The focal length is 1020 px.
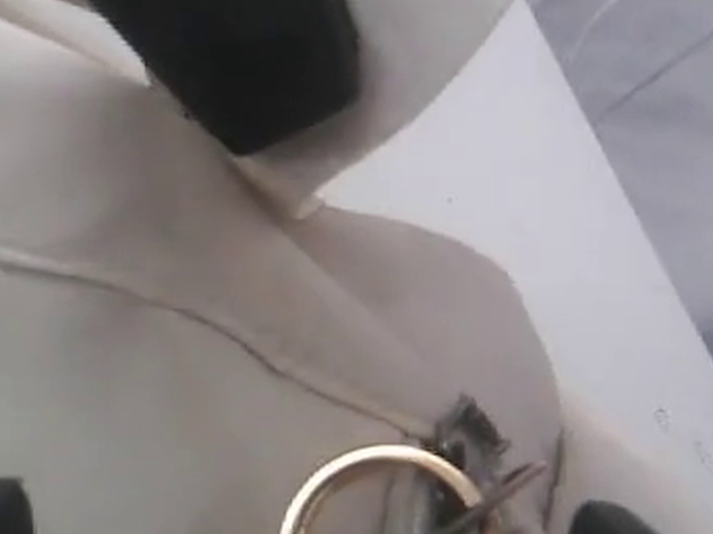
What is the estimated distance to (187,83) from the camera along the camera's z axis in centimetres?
14.8

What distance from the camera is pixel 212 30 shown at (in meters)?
0.141

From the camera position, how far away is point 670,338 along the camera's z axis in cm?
45.0

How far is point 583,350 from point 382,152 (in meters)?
0.115

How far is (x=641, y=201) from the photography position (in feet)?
1.817

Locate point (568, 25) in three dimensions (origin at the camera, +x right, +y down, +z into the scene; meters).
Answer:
(0.117, -0.133, 0.578)

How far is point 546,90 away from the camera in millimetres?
469

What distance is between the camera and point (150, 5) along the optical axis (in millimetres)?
137

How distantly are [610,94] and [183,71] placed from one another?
45.4cm

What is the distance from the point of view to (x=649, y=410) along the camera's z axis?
0.429 meters

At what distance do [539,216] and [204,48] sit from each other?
312 mm

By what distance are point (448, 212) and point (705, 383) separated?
139 millimetres

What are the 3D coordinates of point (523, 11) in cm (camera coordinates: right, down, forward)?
(7.6, -11.8, 48.1)

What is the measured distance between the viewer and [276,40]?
145 mm

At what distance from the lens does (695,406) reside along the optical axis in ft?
1.455

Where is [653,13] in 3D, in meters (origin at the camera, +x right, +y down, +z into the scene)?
(0.150, -0.129, 0.534)
